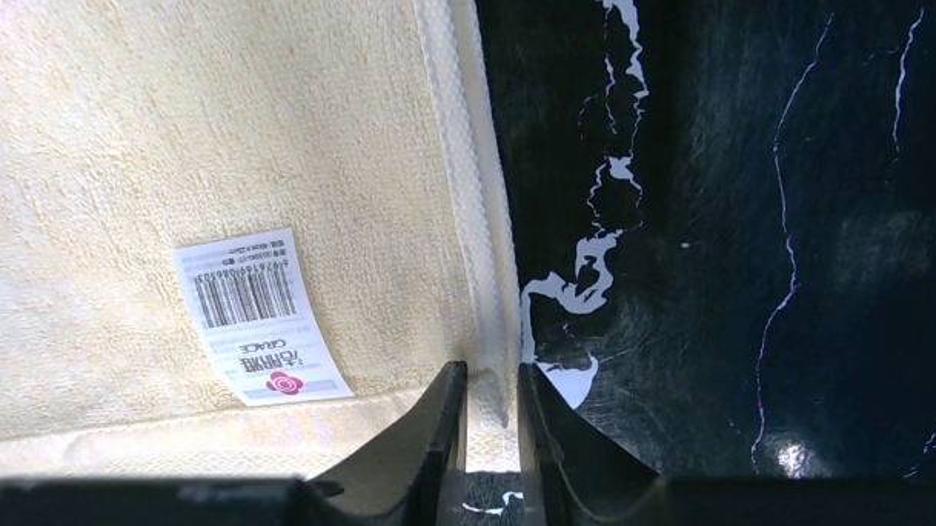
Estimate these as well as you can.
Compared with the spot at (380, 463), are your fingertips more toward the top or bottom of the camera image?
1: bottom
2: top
2
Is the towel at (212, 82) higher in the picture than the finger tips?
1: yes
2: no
1
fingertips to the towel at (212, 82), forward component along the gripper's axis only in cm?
2.2 cm
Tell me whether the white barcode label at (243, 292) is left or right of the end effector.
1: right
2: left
2
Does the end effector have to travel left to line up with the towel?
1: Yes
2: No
1
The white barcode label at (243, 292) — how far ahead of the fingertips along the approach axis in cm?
0.5 cm
